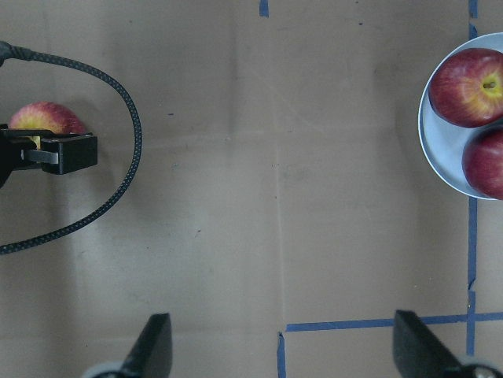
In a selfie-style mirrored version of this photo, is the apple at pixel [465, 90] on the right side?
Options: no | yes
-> no
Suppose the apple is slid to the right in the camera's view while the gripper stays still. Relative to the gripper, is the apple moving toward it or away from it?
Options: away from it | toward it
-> away from it
